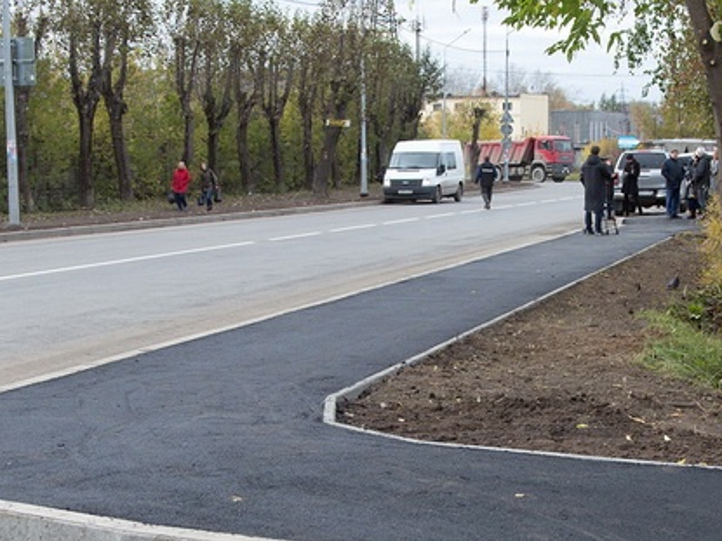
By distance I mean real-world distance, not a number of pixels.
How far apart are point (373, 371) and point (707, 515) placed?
4841 mm

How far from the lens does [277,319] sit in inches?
567

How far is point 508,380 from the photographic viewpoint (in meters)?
10.5

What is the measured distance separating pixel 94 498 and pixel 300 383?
139 inches

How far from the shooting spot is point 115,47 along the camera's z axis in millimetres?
43725

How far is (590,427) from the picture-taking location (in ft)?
27.8

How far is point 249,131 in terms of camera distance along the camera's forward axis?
2400 inches

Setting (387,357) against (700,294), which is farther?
(700,294)

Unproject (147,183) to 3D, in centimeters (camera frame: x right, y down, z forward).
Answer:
(-743, -301, 5093)

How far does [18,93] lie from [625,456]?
3478 cm

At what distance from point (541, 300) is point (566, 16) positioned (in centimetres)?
901

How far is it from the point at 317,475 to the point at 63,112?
40027mm

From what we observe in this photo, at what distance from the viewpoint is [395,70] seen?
6118 centimetres

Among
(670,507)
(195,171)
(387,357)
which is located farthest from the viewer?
(195,171)

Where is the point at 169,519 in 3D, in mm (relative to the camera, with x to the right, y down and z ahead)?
(-863, 1126, 6486)

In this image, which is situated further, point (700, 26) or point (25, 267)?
point (25, 267)

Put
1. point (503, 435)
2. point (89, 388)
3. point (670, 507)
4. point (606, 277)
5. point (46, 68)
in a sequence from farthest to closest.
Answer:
point (46, 68) → point (606, 277) → point (89, 388) → point (503, 435) → point (670, 507)

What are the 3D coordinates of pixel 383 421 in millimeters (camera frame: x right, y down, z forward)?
(142, 945, 8895)

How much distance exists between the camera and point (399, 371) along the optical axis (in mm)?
10997

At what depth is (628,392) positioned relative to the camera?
9640mm

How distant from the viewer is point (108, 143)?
160 ft

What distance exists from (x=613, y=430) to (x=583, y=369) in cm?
260

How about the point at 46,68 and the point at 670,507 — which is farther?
the point at 46,68
